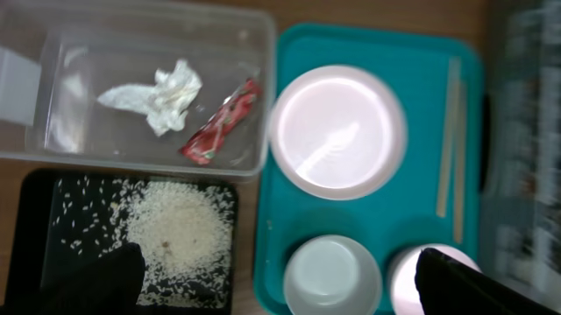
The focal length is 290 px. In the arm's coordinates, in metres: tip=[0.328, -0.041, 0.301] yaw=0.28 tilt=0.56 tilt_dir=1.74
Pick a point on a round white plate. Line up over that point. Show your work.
Round white plate: pixel (339, 128)
Where the gripper would land: (265, 203)
Offset right in the image ≈ 0.104 m
Offset up in the image ≈ 0.108 m
Image right, in the arm's axes = (cos(yaw), sin(yaw)) = (cos(0.28), sin(0.28)) = (0.961, 0.276)
Image up, in the arm's axes = (-sin(yaw), cos(yaw)) = (-0.276, 0.961)
Move = offset right × image right + offset up × image up = 0.104 × (0.961, 0.276) + 0.108 × (-0.276, 0.961) = (0.070, 0.132) m
Target = tip + move = (0.328, -0.041) + (0.070, 0.132) = (0.398, 0.091) m
Length of the move = √(0.070² + 0.132²) = 0.149 m
Lined up before the move (within 0.02 m)? 0.149 ≥ 0.02, so no
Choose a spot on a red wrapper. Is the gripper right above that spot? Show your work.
Red wrapper: pixel (202, 148)
Where the gripper would land: (265, 203)
Offset right in the image ≈ -0.086 m
Offset up in the image ≈ 0.073 m
Image right, in the arm's axes = (cos(yaw), sin(yaw)) = (cos(0.28), sin(0.28)) = (0.961, 0.276)
Image up, in the arm's axes = (-sin(yaw), cos(yaw)) = (-0.276, 0.961)
Move = offset right × image right + offset up × image up = -0.086 × (0.961, 0.276) + 0.073 × (-0.276, 0.961) = (-0.103, 0.046) m
Target = tip + move = (0.328, -0.041) + (-0.103, 0.046) = (0.225, 0.005) m
Length of the move = √((-0.103)² + 0.046²) = 0.113 m
Lined up (within 0.02 m)? 0.113 ≥ 0.02, so no
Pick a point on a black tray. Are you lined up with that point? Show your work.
Black tray: pixel (36, 271)
Where the gripper would land: (265, 203)
Offset right in the image ≈ -0.300 m
Offset up in the image ≈ -0.093 m
Image right, in the arm's axes = (cos(yaw), sin(yaw)) = (cos(0.28), sin(0.28)) = (0.961, 0.276)
Image up, in the arm's axes = (-sin(yaw), cos(yaw)) = (-0.276, 0.961)
Move = offset right × image right + offset up × image up = -0.300 × (0.961, 0.276) + (-0.093) × (-0.276, 0.961) = (-0.263, -0.172) m
Target = tip + move = (0.328, -0.041) + (-0.263, -0.172) = (0.065, -0.213) m
Length of the move = √((-0.263)² + (-0.172)²) = 0.314 m
Lined up (within 0.02 m)? 0.314 ≥ 0.02, so no
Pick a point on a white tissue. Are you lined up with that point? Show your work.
White tissue: pixel (160, 101)
Where the gripper would land: (265, 203)
Offset right in the image ≈ -0.136 m
Offset up in the image ≈ 0.130 m
Image right, in the arm's axes = (cos(yaw), sin(yaw)) = (cos(0.28), sin(0.28)) = (0.961, 0.276)
Image up, in the arm's axes = (-sin(yaw), cos(yaw)) = (-0.276, 0.961)
Move = offset right × image right + offset up × image up = -0.136 × (0.961, 0.276) + 0.130 × (-0.276, 0.961) = (-0.167, 0.087) m
Target = tip + move = (0.328, -0.041) + (-0.167, 0.087) = (0.161, 0.046) m
Length of the move = √((-0.167)² + 0.087²) = 0.188 m
Lined up (within 0.02 m)? 0.188 ≥ 0.02, so no
